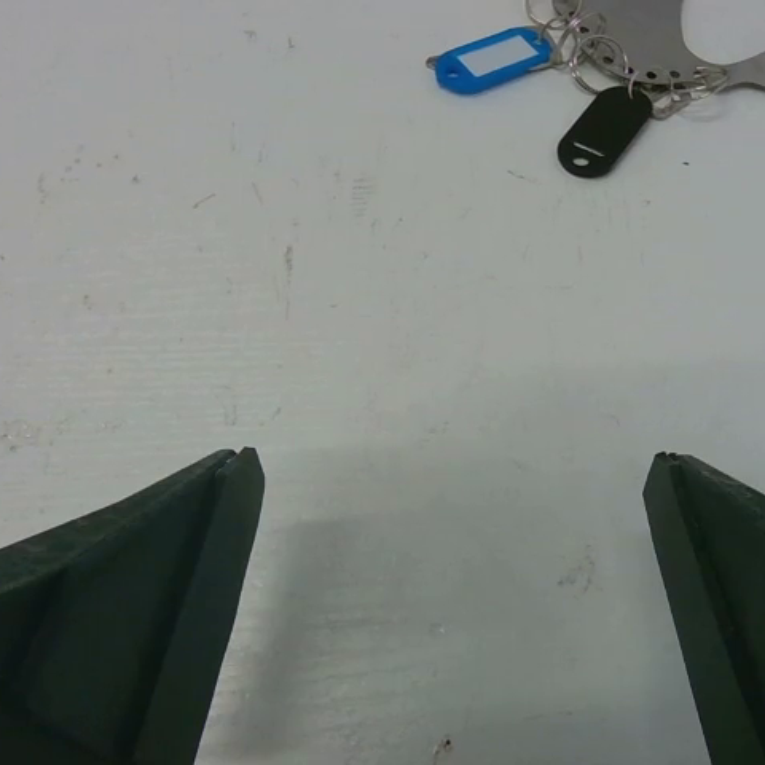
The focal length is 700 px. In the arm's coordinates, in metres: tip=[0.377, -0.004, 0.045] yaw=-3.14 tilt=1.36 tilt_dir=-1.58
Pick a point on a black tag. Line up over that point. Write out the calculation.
Black tag: pixel (615, 115)
Spot straight below the gripper: (444, 522)
Error right in the image ≈ 0.061 m
Error up in the image ≈ 0.156 m
Image right, in the arm's axes = (cos(yaw), sin(yaw)) = (cos(-3.14), sin(-3.14)) = (-1.000, -0.002)
Image up, in the arm's axes = (-sin(yaw), cos(yaw)) = (0.002, -1.000)
Move = error right · image right + error up · image up = 0.061 · (-1.000, -0.002) + 0.156 · (0.002, -1.000) = (-0.061, -0.156) m
Target = tip + move = (0.377, -0.004) + (-0.061, -0.156) = (0.316, -0.160) m
Distance to move = √((-0.061)² + (-0.156)²) = 0.168 m
Lined up before moving (within 0.02 m)? 0.168 ≥ 0.02, so no
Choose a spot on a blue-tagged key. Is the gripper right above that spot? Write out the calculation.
Blue-tagged key: pixel (513, 51)
Spot straight below the gripper: (444, 522)
Error right in the image ≈ 0.024 m
Error up in the image ≈ 0.190 m
Image right, in the arm's axes = (cos(yaw), sin(yaw)) = (cos(-3.14), sin(-3.14)) = (-1.000, -0.002)
Image up, in the arm's axes = (-sin(yaw), cos(yaw)) = (0.002, -1.000)
Move = error right · image right + error up · image up = 0.024 · (-1.000, -0.002) + 0.190 · (0.002, -1.000) = (-0.024, -0.190) m
Target = tip + move = (0.377, -0.004) + (-0.024, -0.190) = (0.353, -0.194) m
Distance to move = √((-0.024)² + (-0.190)²) = 0.192 m
Lined up (within 0.02 m)? 0.192 ≥ 0.02, so no
